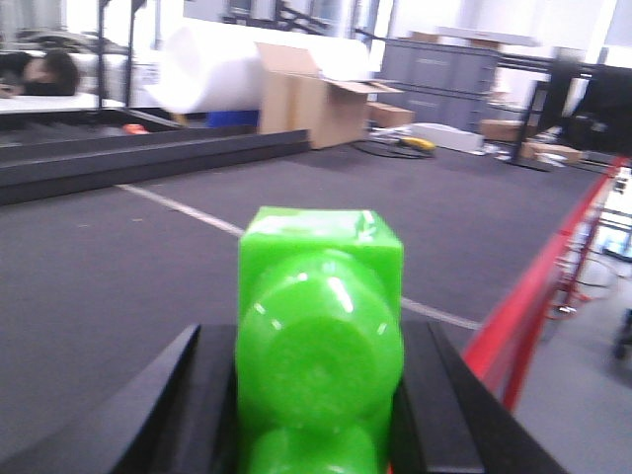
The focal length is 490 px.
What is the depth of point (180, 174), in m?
1.349
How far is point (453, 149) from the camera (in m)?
2.163
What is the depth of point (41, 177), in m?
1.038
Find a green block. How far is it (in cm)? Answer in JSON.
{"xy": [321, 348], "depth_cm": 9.0}
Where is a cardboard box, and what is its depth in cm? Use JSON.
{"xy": [301, 101], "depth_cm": 183.8}
